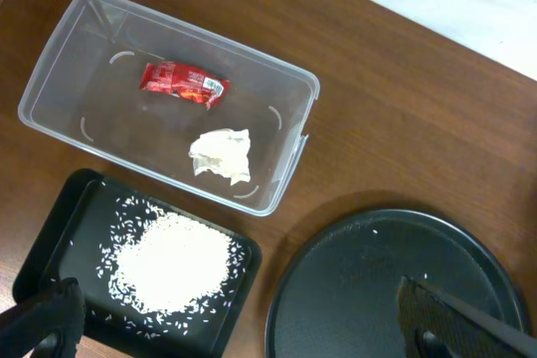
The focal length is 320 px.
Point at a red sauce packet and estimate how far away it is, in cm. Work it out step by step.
Location: (181, 82)
Endpoints: (144, 71), (224, 94)
Size in pixels = √((224 - 144)² + (94 - 71)²) = 83 px
True size ≈ 11.6 cm
Depth = focal length · true size / size in pixels = 320 · 11.6 / 83 = 44.7 cm
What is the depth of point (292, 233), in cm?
45.9
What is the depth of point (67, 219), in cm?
43.4
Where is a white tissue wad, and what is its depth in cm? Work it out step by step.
Location: (221, 157)
Endpoints: (190, 157), (247, 157)
Size in pixels = 247 - 190 = 57 px
True size ≈ 8.0 cm
Depth = focal length · true size / size in pixels = 320 · 8.0 / 57 = 44.9 cm
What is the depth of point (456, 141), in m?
0.497
